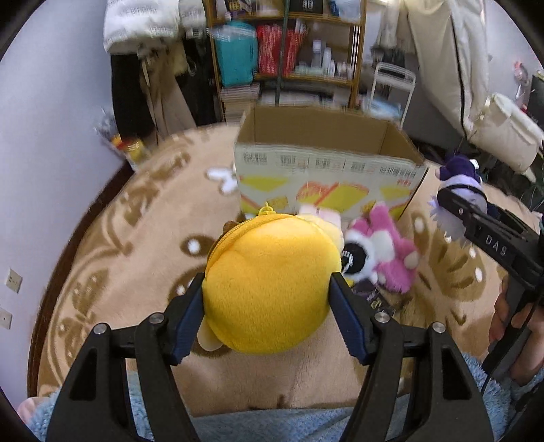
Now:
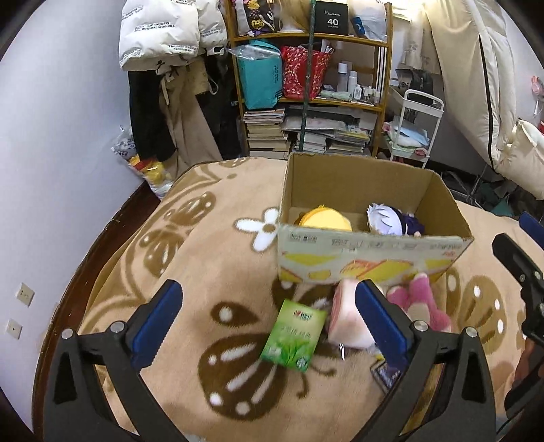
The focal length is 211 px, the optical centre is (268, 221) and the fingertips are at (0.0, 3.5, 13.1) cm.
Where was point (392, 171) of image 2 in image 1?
[349, 119]
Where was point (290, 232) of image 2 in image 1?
[243, 152]
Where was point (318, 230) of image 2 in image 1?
[267, 148]
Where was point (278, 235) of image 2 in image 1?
[235, 159]
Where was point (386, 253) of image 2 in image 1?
[337, 174]
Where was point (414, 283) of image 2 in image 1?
[373, 212]
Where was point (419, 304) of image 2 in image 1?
[380, 231]
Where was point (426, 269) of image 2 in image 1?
[383, 199]
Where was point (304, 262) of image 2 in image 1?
[260, 188]
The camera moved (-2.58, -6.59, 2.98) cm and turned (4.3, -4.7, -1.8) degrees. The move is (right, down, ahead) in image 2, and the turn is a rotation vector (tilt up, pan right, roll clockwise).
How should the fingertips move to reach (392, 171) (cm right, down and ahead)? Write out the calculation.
In image 1: (349, 119)
Lens distortion: too large to triangulate
Estimated depth ≈ 27.0 cm
Right of the camera ≈ 18.5 cm
Down from the camera ≈ -7.5 cm
From the fingertips = (right, down, depth) - fingertips = (18.5, -7.5, 27.0) - (0.0, 3.5, 13.1) = (18.5, -11.0, 13.9) cm
Would closing now pinch that exact spot? no
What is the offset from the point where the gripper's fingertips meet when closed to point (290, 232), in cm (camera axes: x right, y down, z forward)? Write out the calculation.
In image 1: (243, 152)
Lens distortion: small
Corrected for the turn = (243, 152) rotated by (-4.3, 4.7, 1.8) degrees = (263, 169)
Parallax in y = 169 - 232 = -63 px
Pixels from centre = 169 - 221 = -52 px
Depth = (focal length · move down - pixels from centre · move ahead) / parallax = (211 · (-6.59) - (-52) · 2.98) / (-63) = (-1390.49 - (-154.96)) / (-63) = -1235.53 / (-63) = 19.6 cm
Right of the camera = (x - centre x) · depth / focal length = (290 - 268) · 19.6 / 211 = 2.0 cm
Down from the camera = (y - centre y) · depth / focal length = (232 - 221) · 19.6 / 211 = 1.0 cm
From the fingertips = (right, down, depth) - fingertips = (2.0, 1.0, 19.6) - (0.0, 3.5, 13.1) = (2.0, -2.5, 6.5) cm
Would closing now pinch that exact spot? no
